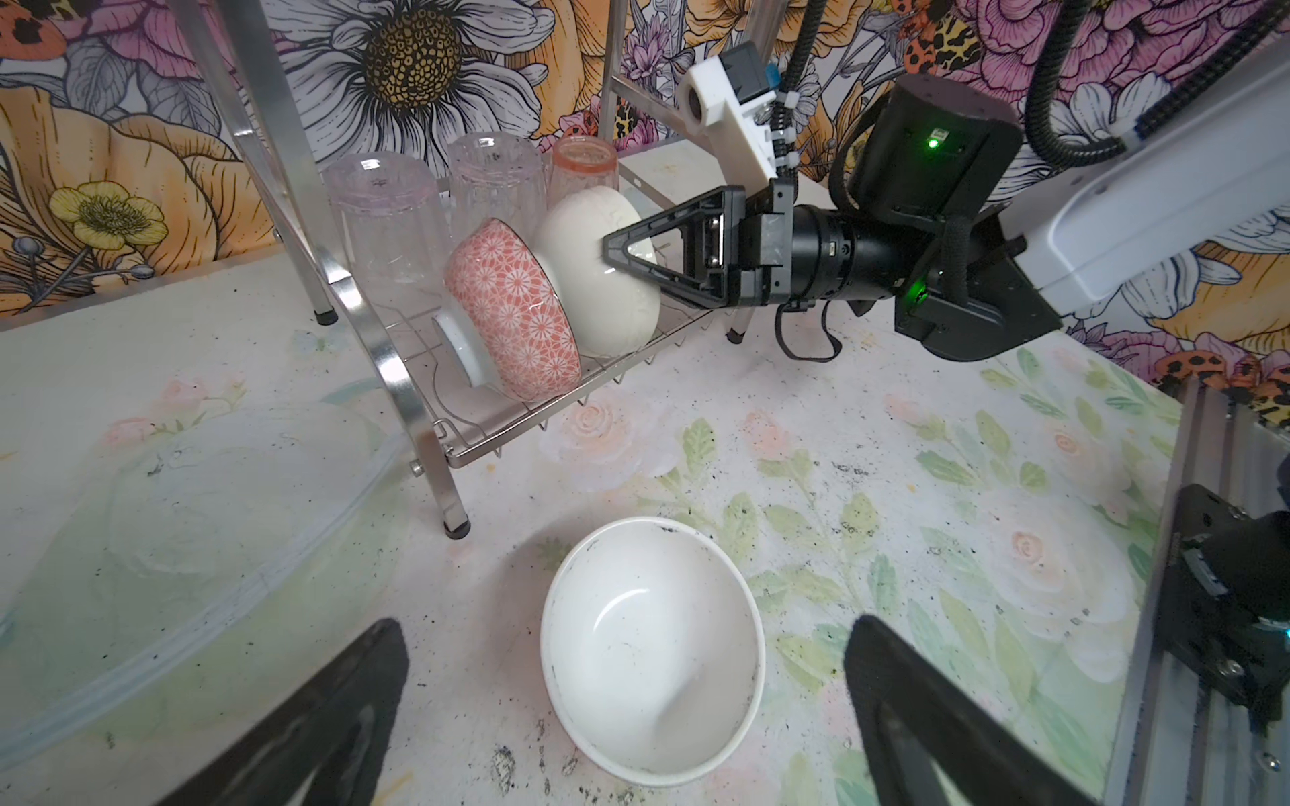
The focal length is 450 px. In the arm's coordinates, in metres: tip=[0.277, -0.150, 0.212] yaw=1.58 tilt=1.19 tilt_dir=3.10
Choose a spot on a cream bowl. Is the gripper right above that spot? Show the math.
Cream bowl: pixel (652, 622)
Where the gripper would land: (583, 739)
Error right in the image ~ 0.044 m
Error up in the image ~ 0.062 m
Image right, in the arm's axes = (cos(yaw), sin(yaw)) = (cos(1.58), sin(1.58)) = (-0.009, 1.000)
Image up, in the arm's axes = (-sin(yaw), cos(yaw)) = (-1.000, -0.009)
Move = error right * image right + error up * image up = 0.044 * (-0.009, 1.000) + 0.062 * (-1.000, -0.009) = (-0.062, 0.043) m
Goal = tip + move = (0.277, -0.150) + (-0.062, 0.043) = (0.215, -0.107) m
Distance to move = sqrt((-0.062)**2 + 0.043**2) = 0.075 m
Lined up (within 0.02 m)? 0.075 >= 0.02, so no
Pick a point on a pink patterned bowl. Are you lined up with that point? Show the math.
Pink patterned bowl: pixel (494, 275)
Where the gripper would land: (583, 739)
Error right in the image ~ -0.064 m
Error up in the image ~ 0.186 m
Image right, in the arm's axes = (cos(yaw), sin(yaw)) = (cos(1.58), sin(1.58)) = (-0.009, 1.000)
Image up, in the arm's axes = (-sin(yaw), cos(yaw)) = (-1.000, -0.009)
Move = error right * image right + error up * image up = -0.064 * (-0.009, 1.000) + 0.186 * (-1.000, -0.009) = (-0.185, -0.066) m
Goal = tip + move = (0.277, -0.150) + (-0.185, -0.066) = (0.092, -0.216) m
Distance to move = sqrt((-0.185)**2 + (-0.066)**2) = 0.196 m
Lined up (within 0.02 m)? 0.196 >= 0.02, so no
